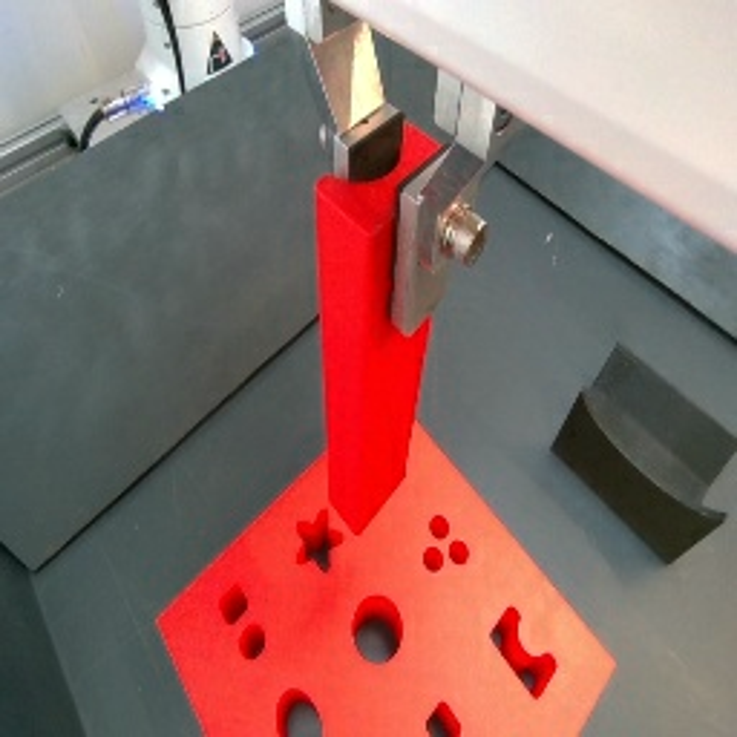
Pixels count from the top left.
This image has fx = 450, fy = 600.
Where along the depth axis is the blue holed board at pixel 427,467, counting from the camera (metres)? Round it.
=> Blue holed board not found
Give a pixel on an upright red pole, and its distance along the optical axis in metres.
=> 375,361, 0.16 m
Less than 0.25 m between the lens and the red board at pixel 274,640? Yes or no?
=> No
